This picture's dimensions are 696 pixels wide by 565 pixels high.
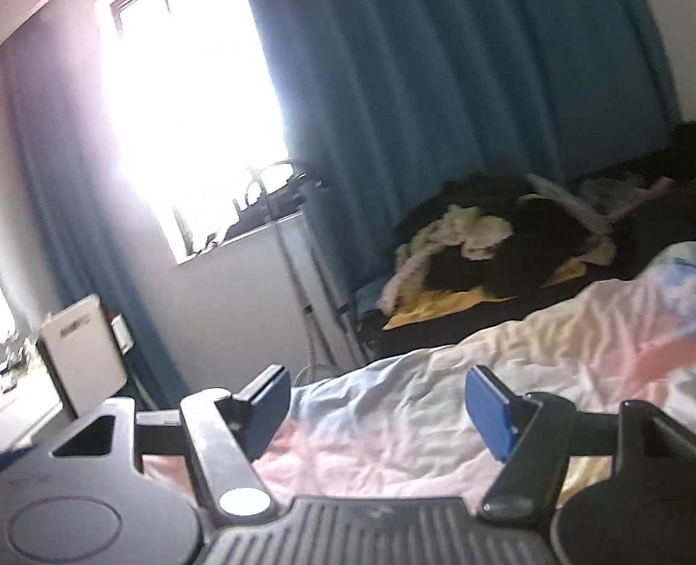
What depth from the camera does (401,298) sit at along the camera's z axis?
4.533ft

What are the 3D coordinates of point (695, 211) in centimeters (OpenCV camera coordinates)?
(95.3, -19.2, 94.5)

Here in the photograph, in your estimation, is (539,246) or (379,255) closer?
(539,246)

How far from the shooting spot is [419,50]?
1531mm

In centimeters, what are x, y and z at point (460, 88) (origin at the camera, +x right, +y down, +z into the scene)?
(42.4, -74.5, 156.0)

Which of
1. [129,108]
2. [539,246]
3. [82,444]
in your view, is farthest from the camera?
[129,108]

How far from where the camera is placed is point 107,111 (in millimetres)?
1737

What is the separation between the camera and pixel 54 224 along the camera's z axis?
1756 millimetres

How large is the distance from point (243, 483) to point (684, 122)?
1.97 metres

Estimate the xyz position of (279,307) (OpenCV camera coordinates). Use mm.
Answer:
(-289, 104, 1858)

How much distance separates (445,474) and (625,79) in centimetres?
185.0

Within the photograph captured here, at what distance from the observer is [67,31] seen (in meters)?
1.62

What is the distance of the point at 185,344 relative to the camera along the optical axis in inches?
78.49

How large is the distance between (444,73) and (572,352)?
1328mm

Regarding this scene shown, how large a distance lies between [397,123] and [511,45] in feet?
1.87

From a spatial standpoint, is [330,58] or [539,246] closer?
[539,246]

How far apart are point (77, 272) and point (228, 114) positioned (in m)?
1.02

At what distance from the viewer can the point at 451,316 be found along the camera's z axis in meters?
1.22

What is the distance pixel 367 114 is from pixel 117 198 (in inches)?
46.91

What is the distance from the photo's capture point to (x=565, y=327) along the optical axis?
0.62 m

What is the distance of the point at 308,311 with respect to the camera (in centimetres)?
154.4

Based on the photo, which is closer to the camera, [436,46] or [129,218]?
[436,46]

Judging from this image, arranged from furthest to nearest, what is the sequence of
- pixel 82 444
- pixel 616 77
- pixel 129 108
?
pixel 129 108, pixel 616 77, pixel 82 444
